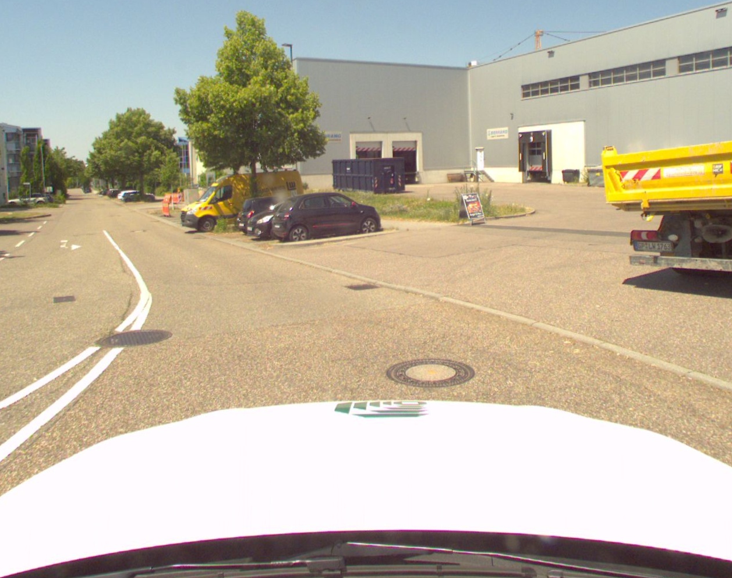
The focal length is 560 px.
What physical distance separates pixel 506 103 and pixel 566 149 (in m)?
8.37

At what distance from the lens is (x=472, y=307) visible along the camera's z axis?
25.1 feet

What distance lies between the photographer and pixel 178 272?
12374 mm

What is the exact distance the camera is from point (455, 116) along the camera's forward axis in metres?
53.7

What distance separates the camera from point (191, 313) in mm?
7847

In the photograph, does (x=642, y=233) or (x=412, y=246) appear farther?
(x=412, y=246)

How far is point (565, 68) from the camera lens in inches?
1695

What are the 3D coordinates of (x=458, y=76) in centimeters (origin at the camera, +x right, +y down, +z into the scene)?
(925, -2067, 5307)

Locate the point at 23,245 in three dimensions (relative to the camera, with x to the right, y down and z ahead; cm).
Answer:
(-1305, -171, 2179)

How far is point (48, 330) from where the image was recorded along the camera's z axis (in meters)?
7.01

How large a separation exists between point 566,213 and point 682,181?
15.4 metres

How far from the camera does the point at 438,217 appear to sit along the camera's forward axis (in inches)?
830

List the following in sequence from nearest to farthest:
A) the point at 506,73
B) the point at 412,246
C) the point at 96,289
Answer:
the point at 96,289 → the point at 412,246 → the point at 506,73

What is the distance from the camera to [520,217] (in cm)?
2062

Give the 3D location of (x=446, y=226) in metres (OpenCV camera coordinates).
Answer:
(2.70, -2.05, 18.51)

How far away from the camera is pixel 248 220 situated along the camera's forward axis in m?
20.5

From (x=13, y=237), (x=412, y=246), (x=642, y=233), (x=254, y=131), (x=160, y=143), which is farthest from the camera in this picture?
(x=160, y=143)

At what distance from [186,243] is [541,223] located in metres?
12.6

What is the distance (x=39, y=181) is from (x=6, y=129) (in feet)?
37.4

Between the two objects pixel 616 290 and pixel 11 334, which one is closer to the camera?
pixel 11 334

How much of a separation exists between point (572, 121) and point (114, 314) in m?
42.9

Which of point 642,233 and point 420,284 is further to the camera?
point 420,284

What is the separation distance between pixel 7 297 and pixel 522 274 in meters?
8.63
